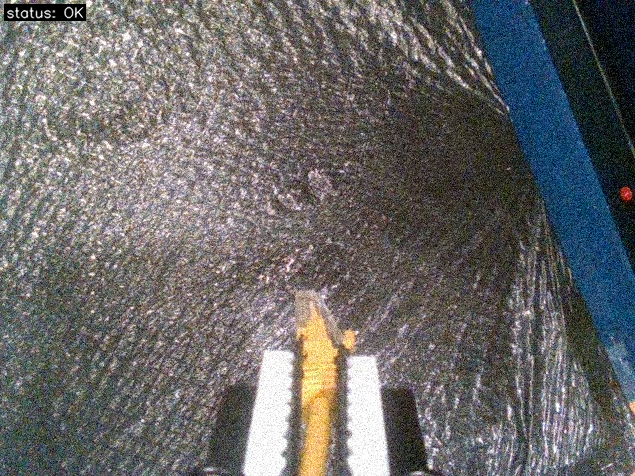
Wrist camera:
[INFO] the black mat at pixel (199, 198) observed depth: 36.2cm
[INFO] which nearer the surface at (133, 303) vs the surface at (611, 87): The surface at (133, 303)
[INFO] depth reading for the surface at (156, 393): 33.8cm
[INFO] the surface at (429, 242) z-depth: 38.9cm
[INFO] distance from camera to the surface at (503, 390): 37.2cm
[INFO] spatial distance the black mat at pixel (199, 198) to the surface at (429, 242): 14.7cm
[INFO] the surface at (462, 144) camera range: 40.7cm
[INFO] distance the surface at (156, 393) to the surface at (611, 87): 36.8cm
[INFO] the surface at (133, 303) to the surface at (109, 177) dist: 7.5cm
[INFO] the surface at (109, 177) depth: 35.2cm
